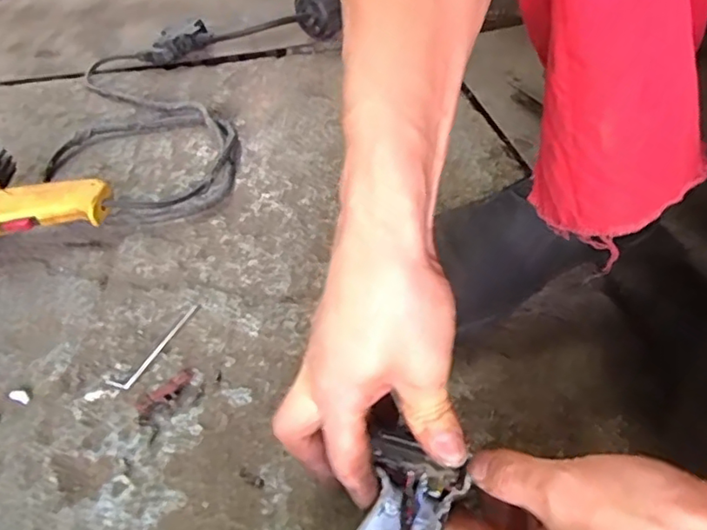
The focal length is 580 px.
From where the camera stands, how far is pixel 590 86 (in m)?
0.263

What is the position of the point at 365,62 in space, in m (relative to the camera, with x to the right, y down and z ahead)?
(0.006, -0.095, 0.271)

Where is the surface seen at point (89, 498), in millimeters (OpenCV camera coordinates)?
(-163, 145, 370)

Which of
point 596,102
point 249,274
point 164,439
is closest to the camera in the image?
point 596,102

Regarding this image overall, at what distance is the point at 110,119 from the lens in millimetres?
733

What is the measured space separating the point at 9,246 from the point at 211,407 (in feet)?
0.946

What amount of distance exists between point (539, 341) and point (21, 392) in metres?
0.378

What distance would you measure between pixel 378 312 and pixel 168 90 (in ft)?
2.096

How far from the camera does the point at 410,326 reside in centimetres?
27.0

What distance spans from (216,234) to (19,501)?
0.260m

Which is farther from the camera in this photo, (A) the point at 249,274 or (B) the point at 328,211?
(B) the point at 328,211

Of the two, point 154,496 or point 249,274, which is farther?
point 249,274

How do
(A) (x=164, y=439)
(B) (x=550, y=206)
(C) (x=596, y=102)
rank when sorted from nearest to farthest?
1. (C) (x=596, y=102)
2. (B) (x=550, y=206)
3. (A) (x=164, y=439)

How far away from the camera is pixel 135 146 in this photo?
0.676m

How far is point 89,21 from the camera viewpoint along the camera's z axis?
944 mm

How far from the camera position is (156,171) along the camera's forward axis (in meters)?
0.634

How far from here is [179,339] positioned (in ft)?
1.501

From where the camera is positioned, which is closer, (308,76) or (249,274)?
(249,274)

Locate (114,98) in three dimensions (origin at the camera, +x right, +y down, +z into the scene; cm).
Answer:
(-31.0, -21.7, 77.4)

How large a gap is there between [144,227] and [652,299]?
450 mm

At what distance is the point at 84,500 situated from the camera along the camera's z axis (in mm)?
370

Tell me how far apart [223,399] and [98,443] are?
0.084 metres

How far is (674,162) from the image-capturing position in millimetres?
302
